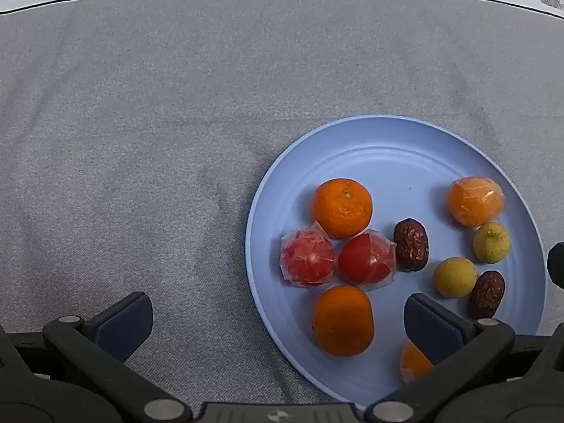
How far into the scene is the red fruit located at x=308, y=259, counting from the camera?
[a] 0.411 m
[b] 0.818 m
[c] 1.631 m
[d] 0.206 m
d
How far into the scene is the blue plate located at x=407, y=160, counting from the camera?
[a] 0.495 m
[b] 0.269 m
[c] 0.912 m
b
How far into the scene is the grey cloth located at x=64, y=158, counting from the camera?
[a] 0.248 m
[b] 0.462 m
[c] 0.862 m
a
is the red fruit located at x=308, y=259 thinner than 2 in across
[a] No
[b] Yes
b
